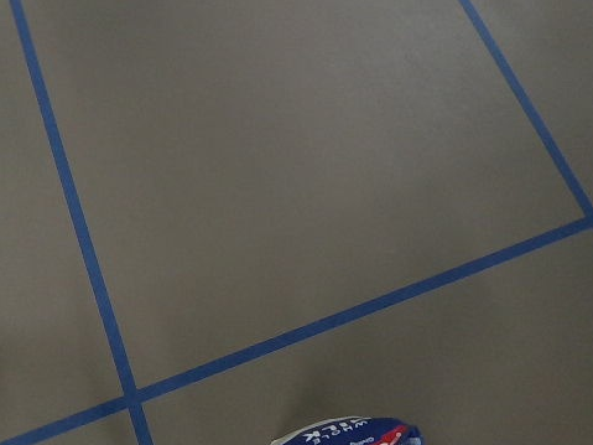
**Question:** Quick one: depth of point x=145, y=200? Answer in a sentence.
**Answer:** As far as I can tell, point x=145, y=200 is 476 mm from the camera.

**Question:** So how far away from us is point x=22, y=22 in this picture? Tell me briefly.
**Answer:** The distance between the lens and point x=22, y=22 is 529 mm.

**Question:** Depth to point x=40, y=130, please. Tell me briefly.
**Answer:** From the lens, point x=40, y=130 is about 493 mm away.

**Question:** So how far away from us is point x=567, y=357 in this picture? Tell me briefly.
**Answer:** Point x=567, y=357 appears at a camera distance of 448 mm.

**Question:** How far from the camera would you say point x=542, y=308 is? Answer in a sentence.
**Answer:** The distance between the camera and point x=542, y=308 comes out to 460 mm.

